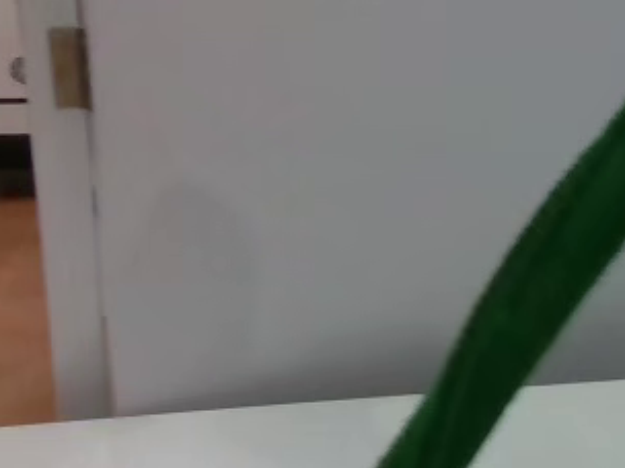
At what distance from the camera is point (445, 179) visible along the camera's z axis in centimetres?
77.7

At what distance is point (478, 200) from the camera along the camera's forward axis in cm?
78.3

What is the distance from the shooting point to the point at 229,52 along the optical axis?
29.10 inches

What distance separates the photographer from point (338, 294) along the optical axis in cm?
79.0

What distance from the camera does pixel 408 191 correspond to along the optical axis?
2.549 feet

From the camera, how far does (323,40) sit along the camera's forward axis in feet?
2.445

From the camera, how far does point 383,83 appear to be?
75.8 centimetres

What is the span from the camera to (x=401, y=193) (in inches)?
30.58
